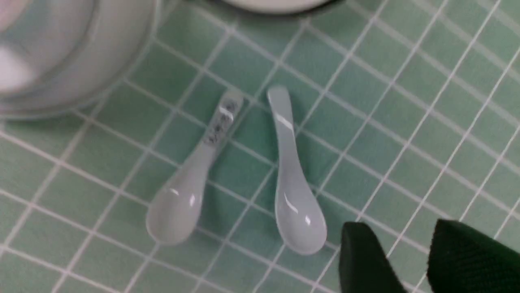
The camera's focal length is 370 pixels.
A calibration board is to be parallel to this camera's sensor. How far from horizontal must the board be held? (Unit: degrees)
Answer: 13°
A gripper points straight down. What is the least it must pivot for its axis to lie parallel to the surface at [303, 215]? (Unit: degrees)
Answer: 64°
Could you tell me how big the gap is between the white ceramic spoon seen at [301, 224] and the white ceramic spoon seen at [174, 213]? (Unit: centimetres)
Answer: 2 centimeters
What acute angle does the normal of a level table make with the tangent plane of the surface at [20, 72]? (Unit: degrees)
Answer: 42°
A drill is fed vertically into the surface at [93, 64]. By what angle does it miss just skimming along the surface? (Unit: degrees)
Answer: 63°
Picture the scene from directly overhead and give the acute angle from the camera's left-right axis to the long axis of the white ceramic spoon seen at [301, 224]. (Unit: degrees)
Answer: 77°
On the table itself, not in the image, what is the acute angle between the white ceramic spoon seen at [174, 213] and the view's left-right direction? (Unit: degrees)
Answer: 62°
